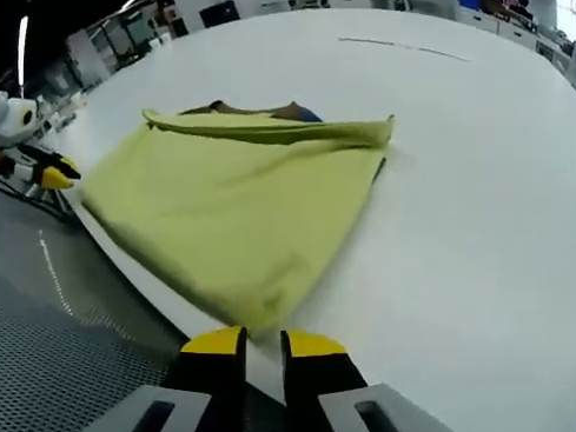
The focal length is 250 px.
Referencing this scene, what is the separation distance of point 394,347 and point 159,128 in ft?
1.216

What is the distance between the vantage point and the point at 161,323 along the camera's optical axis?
149 millimetres

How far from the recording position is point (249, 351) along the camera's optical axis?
127 mm

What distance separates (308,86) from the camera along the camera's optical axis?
30.3cm

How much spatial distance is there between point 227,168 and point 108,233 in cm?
14.2

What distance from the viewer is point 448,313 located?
0.376 ft

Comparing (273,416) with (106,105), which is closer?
(273,416)

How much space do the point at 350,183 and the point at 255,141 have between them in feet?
0.353

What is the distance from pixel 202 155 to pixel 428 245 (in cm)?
22.6

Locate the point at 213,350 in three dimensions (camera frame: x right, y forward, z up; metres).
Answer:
(-0.028, 0.084, -0.052)

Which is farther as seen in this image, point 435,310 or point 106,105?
point 106,105

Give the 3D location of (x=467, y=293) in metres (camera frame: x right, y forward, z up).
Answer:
(0.110, 0.118, -0.046)

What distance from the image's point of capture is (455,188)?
0.537ft

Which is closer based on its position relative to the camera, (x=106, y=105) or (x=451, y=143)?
(x=451, y=143)

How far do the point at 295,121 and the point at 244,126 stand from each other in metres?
0.053

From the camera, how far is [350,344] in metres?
0.120

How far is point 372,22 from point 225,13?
7.499 feet

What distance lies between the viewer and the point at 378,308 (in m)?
0.128

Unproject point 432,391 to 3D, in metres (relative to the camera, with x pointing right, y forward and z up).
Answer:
(0.080, 0.091, -0.091)

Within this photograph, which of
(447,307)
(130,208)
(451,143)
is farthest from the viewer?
(130,208)

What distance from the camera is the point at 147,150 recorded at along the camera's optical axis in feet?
0.940

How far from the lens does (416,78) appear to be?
280mm

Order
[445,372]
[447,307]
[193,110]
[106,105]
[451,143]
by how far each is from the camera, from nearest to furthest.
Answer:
[445,372], [447,307], [451,143], [193,110], [106,105]
